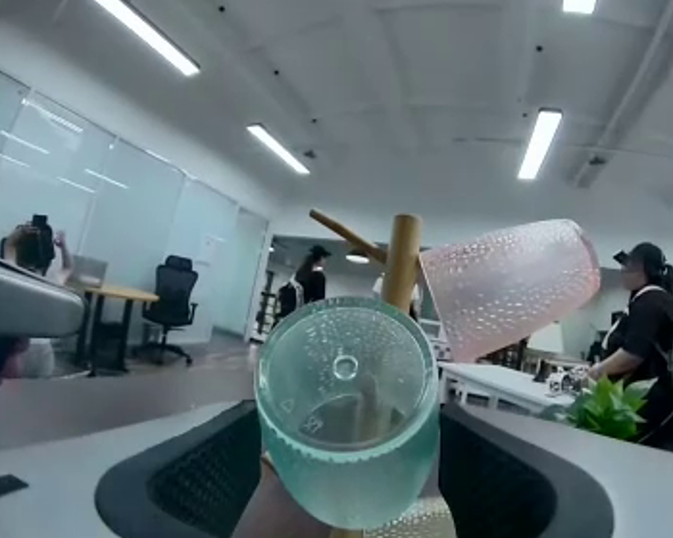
Which is the more faraway one, the pink cup at x=514, y=281 or point x=249, y=122? Answer: Depth comparison of the pink cup at x=514, y=281 and point x=249, y=122: the farther is point x=249, y=122.
Relative to the camera, is point x=331, y=48 nearer than point x=202, y=152? (yes/no) Answer: Yes.
please estimate depth for point x=214, y=218
In m, please. Answer: From the viewpoint of this photo, point x=214, y=218 is 4.25 m away.
Work out how far point x=285, y=521 is from the camera's viewpoint. In m, please. Answer: From the lens, point x=285, y=521 is about 0.31 m away.
Order point x=360, y=137 and point x=333, y=43 by distance to the camera: which is closest? Answer: Looking at point x=360, y=137 and point x=333, y=43, the camera sits closer to point x=333, y=43.
Distance from the pink cup at x=514, y=281 to point x=202, y=152? In m, please. Answer: Point x=202, y=152 and the pink cup at x=514, y=281 sit about 4.55 m from each other.
Let me check the distance from point x=333, y=43 to point x=214, y=218. In m, please. Answer: Going straight from point x=333, y=43 to point x=214, y=218 covers 2.93 m.
